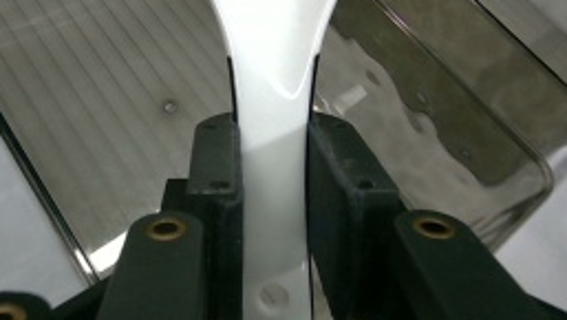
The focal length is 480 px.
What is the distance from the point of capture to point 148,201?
0.700 feet

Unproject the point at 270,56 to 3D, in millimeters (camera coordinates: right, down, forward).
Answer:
(-2, -19, 85)

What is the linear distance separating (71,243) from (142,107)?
7.3 cm

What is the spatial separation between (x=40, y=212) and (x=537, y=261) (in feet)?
0.793

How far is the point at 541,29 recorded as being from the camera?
337 mm

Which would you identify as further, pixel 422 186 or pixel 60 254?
pixel 422 186

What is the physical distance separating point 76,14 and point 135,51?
40 mm

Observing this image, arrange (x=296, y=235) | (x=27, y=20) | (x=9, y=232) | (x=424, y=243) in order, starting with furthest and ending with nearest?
(x=27, y=20) → (x=9, y=232) → (x=296, y=235) → (x=424, y=243)

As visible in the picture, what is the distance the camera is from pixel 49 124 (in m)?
0.214

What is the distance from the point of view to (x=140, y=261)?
6.2cm

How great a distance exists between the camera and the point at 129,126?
0.225 metres

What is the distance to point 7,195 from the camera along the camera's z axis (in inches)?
7.82

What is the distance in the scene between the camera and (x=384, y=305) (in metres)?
0.079

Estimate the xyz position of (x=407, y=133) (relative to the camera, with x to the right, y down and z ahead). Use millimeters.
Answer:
(67, -15, 273)

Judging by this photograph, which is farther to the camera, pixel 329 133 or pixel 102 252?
pixel 102 252

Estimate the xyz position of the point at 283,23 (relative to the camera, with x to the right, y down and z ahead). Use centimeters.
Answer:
(0.0, -2.4, 8.5)

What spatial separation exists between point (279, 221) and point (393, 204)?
0.078 ft

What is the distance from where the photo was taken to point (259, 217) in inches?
3.58

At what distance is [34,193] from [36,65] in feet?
0.221

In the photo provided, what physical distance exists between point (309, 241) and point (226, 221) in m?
0.023

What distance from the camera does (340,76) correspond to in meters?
0.275

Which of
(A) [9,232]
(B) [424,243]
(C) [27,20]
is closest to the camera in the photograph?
(B) [424,243]

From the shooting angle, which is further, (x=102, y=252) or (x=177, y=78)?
(x=177, y=78)
